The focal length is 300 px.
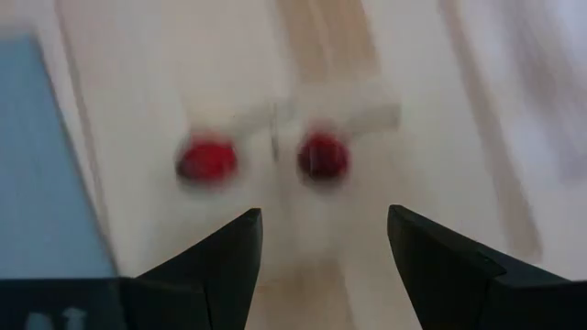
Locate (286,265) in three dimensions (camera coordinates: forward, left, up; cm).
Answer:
(12.1, 0.4, -4.0)

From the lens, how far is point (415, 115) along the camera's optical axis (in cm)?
12.8

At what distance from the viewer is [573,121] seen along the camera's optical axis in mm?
130

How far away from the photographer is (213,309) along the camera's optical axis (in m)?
0.062

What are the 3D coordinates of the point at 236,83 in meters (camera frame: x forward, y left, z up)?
(0.126, 0.026, 0.036)

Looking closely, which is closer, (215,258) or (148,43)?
(215,258)

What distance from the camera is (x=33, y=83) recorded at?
0.401 feet

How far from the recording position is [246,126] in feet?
0.409

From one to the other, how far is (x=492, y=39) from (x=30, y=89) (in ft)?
0.656

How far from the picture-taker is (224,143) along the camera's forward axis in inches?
4.52

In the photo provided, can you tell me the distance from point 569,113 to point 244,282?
0.154m

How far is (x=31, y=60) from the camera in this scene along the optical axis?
123 mm

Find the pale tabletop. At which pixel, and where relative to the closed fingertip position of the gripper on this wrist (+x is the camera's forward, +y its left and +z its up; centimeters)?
(414, 101), offset (1.9, -4.1, 4.8)

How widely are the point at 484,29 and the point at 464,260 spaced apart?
4.59 inches

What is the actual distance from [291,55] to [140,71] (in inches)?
2.53

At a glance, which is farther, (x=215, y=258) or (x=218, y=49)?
(x=218, y=49)

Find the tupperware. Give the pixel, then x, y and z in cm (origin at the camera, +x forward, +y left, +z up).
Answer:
[41,174], at (11.9, 10.4, -0.3)

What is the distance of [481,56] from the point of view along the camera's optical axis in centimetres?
13.1
